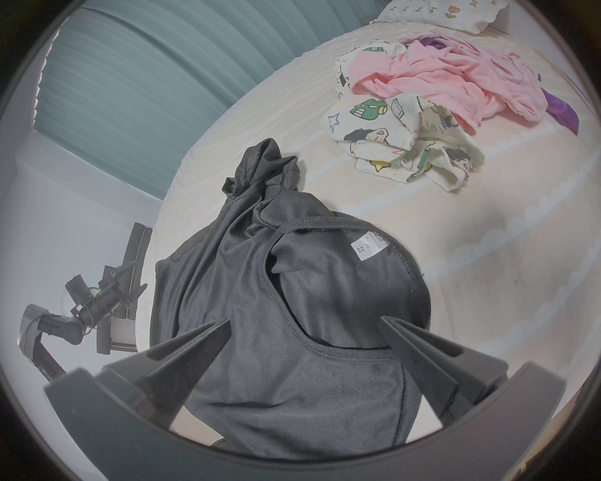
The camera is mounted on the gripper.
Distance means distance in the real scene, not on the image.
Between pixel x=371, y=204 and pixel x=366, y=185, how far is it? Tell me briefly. Around 2.3 cm, point to point.
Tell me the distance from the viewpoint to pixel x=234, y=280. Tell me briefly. Maybe 20.2 cm.
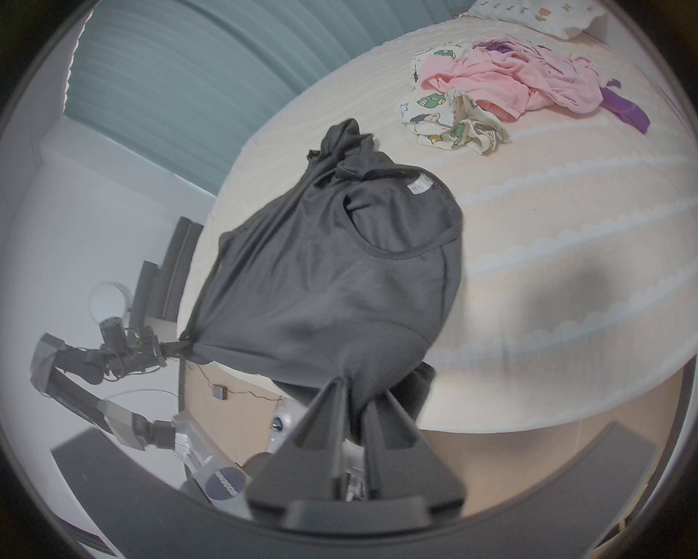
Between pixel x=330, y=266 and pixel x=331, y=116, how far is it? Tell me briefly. Around 47.9 cm, point to point.
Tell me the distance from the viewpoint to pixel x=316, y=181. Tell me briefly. Maybe 28.6 cm.
